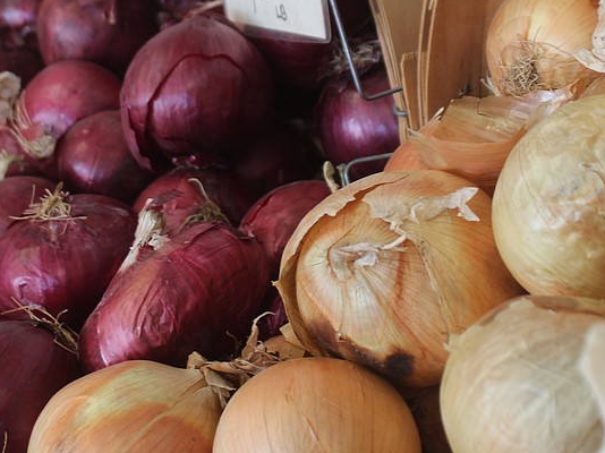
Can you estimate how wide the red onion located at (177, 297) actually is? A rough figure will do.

7 centimetres

